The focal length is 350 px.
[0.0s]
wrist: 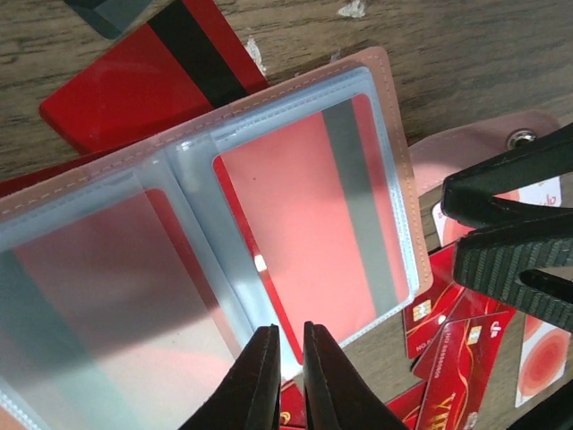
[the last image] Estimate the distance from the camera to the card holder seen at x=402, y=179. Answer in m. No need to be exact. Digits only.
0.13
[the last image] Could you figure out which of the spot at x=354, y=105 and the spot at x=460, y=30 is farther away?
spot at x=460, y=30
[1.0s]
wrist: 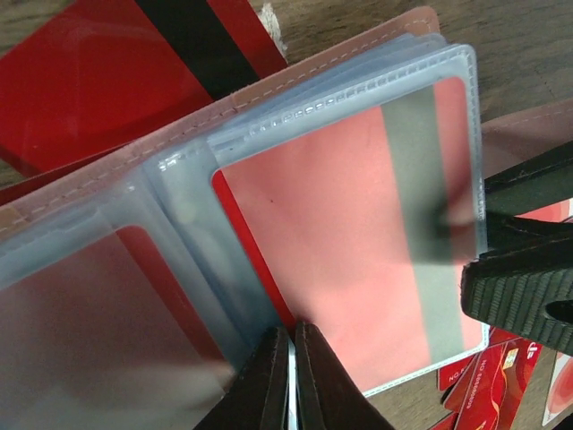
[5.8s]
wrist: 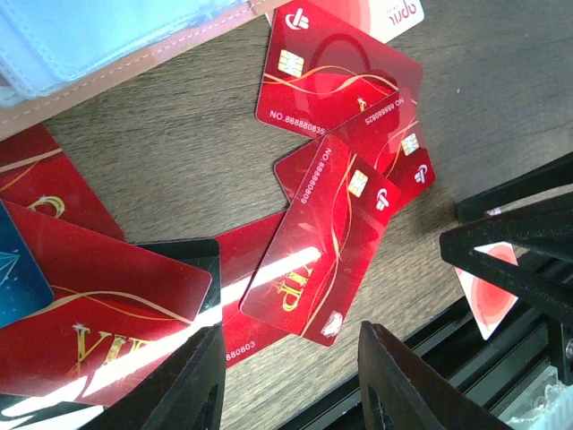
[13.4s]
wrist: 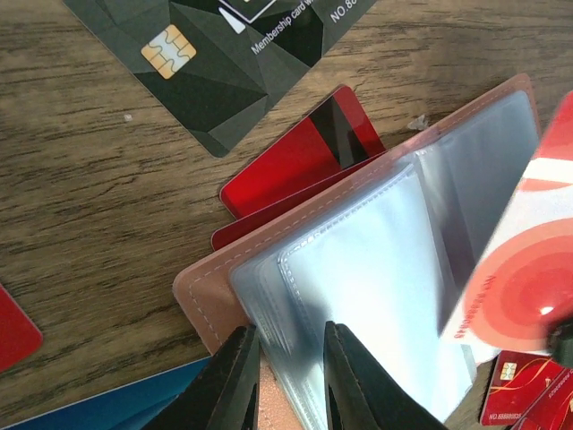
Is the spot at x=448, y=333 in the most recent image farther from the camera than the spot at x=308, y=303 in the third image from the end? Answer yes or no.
yes
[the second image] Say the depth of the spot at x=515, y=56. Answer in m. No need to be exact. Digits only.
0.11
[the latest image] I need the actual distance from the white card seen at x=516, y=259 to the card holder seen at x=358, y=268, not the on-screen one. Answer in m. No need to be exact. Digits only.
0.05
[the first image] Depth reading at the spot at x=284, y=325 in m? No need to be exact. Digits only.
0.12
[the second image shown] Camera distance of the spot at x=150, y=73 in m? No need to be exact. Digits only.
0.07
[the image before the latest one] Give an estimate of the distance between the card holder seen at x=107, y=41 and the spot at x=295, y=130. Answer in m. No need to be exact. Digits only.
0.07
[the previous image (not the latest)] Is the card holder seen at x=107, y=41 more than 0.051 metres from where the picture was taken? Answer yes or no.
yes
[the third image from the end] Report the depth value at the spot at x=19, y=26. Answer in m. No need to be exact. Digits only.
0.06
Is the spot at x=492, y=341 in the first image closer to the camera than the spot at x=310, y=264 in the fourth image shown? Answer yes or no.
no
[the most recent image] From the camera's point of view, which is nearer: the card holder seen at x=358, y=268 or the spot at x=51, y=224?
spot at x=51, y=224
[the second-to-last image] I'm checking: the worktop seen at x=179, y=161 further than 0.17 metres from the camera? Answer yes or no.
no
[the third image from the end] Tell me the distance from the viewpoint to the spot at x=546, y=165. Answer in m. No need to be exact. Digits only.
0.08
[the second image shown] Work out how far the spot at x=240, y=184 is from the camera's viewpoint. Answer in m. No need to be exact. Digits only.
0.07
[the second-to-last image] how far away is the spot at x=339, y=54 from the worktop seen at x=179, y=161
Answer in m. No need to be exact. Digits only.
0.09
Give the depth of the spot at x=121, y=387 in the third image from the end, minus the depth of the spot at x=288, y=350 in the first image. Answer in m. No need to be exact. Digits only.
-0.05
